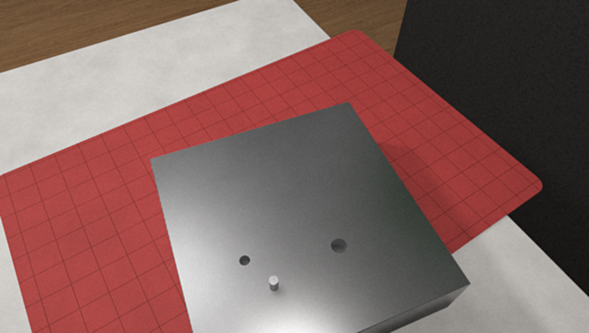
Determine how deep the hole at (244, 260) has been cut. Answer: 1 cm
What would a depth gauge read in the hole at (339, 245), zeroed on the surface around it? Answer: 1 cm
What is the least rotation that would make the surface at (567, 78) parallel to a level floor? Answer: 90 degrees
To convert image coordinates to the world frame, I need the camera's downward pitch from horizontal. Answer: 54 degrees
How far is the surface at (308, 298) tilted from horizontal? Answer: 0 degrees
